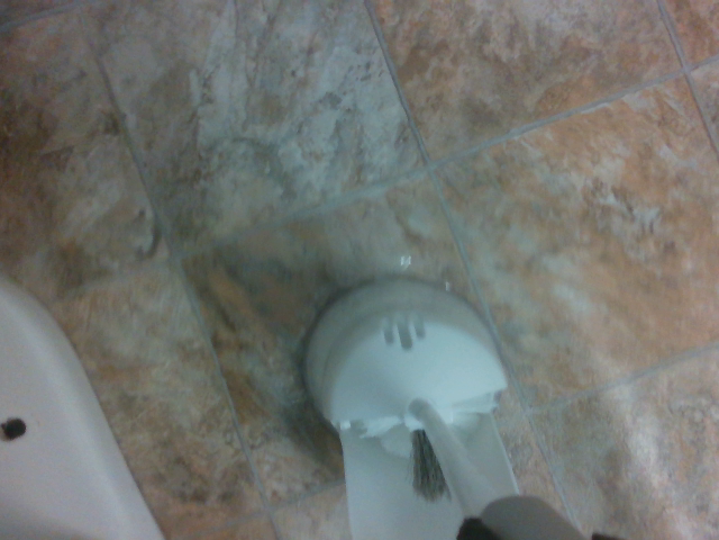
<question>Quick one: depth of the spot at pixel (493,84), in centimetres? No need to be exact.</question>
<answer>48 cm</answer>
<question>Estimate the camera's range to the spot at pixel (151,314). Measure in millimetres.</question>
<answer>486 mm</answer>
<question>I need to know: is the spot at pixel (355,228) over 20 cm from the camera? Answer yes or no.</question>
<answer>yes</answer>
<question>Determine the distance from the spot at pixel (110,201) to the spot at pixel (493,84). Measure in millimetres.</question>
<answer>284 mm</answer>
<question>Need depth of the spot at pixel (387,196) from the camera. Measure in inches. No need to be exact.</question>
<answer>19 in</answer>
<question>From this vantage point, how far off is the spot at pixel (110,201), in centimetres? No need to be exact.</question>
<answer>49 cm</answer>
